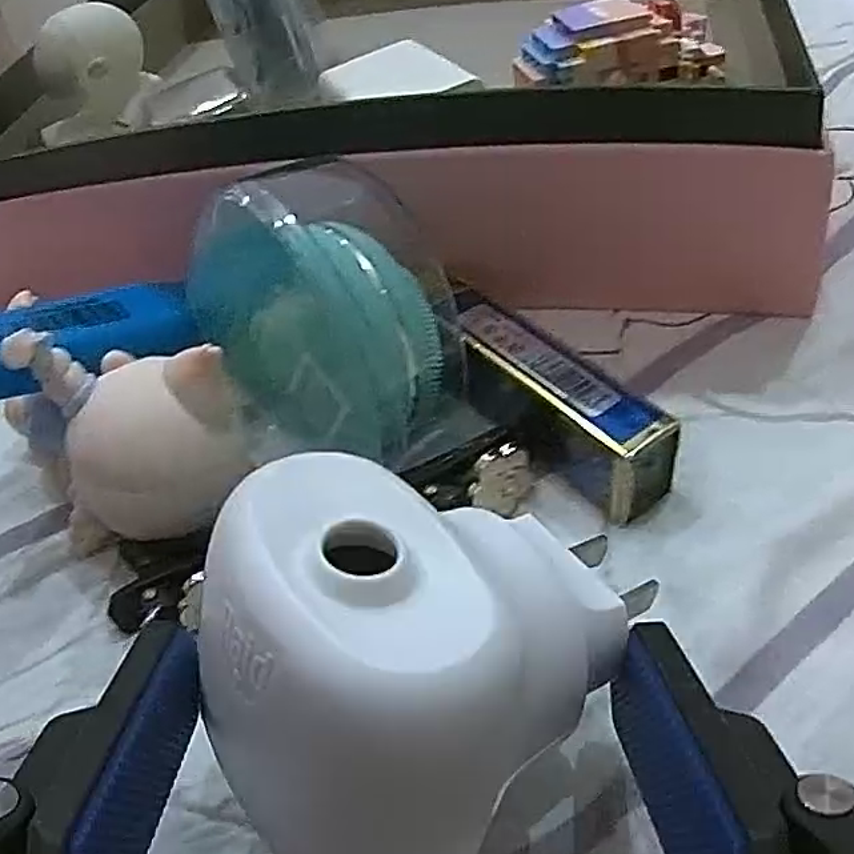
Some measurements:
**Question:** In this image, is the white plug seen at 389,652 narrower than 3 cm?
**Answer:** No.

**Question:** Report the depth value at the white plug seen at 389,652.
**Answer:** 7.8 cm.

